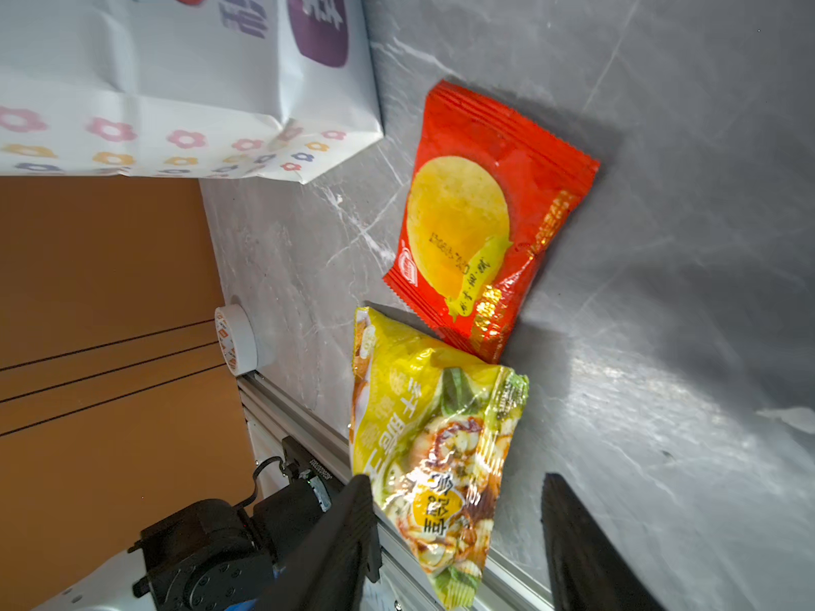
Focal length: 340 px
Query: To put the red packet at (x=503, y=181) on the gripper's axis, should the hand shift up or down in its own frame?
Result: Up
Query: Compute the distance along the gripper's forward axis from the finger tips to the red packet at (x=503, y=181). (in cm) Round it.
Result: About 8 centimetres
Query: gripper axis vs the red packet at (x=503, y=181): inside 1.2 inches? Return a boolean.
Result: False
